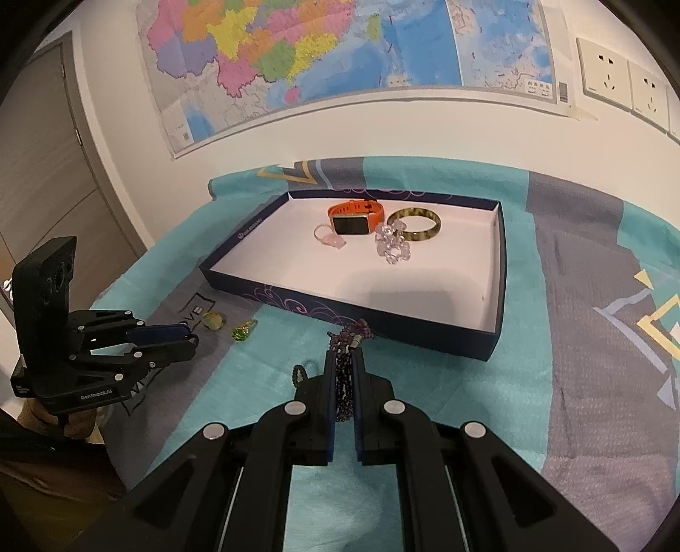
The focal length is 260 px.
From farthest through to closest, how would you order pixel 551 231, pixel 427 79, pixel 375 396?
pixel 427 79, pixel 551 231, pixel 375 396

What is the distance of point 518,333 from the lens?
16.2 centimetres

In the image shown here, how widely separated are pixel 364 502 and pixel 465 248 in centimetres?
23.6

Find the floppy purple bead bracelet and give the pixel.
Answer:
[351, 338]

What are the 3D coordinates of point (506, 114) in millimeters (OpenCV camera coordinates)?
(219, -237, 231)

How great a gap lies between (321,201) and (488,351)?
0.963ft

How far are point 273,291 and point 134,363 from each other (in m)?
0.130

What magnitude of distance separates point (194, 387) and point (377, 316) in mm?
165

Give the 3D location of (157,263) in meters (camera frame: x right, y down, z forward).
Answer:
(-0.333, -0.056, 0.386)

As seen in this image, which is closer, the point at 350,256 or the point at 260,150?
the point at 350,256

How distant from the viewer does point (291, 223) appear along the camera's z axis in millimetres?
349

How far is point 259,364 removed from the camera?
196 millimetres

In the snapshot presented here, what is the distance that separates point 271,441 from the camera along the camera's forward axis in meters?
0.063

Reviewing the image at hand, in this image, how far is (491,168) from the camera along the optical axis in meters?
0.288

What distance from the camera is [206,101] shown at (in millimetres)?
415

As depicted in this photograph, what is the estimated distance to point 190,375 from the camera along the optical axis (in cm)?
19.9

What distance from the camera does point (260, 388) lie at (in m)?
0.180

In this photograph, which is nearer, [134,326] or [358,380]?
[358,380]
